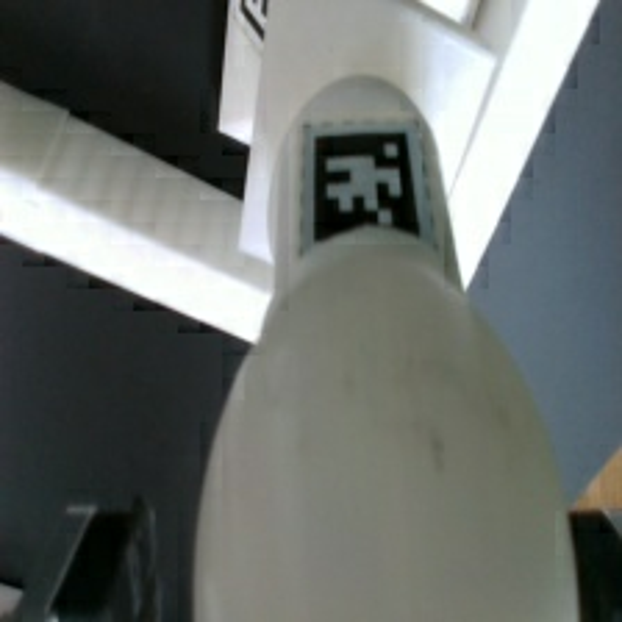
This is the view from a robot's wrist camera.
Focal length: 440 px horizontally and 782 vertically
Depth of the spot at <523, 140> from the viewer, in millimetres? 152 mm
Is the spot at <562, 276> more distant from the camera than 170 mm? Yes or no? yes
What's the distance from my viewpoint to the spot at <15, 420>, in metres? 0.284 m
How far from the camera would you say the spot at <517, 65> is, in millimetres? 142 mm
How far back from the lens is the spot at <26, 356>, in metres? 0.258 m
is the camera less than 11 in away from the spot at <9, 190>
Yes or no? yes
